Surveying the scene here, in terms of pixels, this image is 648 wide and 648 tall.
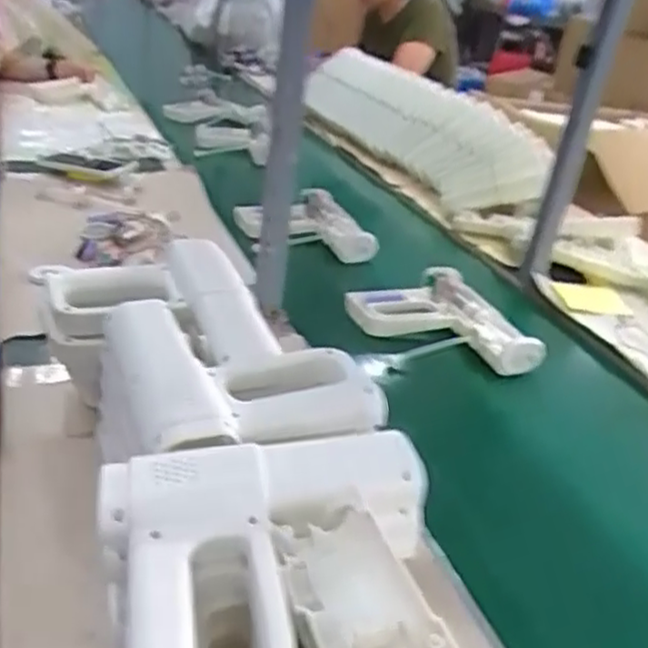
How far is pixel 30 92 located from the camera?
192.1 cm

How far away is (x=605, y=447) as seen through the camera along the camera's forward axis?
0.847 m

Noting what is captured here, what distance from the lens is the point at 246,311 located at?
682mm

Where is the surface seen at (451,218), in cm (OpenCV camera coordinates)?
(23.0, -19.1, 131.1)

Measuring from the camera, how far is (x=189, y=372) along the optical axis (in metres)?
0.581

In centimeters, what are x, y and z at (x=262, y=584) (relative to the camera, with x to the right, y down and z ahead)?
(-3.7, 15.8, 43.3)

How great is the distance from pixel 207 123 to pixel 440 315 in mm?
1160

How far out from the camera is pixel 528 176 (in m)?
1.263

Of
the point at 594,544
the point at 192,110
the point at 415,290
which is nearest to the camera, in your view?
the point at 594,544

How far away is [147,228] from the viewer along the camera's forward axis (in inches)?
44.14

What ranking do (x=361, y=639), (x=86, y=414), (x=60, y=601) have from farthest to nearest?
(x=86, y=414) → (x=60, y=601) → (x=361, y=639)

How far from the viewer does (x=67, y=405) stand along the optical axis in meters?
0.751

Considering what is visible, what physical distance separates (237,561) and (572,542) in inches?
20.85

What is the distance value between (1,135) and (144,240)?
81.4 cm

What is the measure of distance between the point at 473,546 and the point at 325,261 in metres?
0.518

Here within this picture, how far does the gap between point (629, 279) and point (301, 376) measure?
74.2cm

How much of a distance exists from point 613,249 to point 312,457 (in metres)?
0.848

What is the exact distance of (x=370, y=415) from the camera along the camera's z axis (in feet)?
1.797

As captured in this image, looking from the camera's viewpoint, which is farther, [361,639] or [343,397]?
[343,397]

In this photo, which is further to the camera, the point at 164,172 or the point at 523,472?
the point at 164,172

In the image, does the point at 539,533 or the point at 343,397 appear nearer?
the point at 343,397

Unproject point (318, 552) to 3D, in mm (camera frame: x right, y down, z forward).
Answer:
(-3, 143, 451)

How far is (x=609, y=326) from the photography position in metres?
1.019
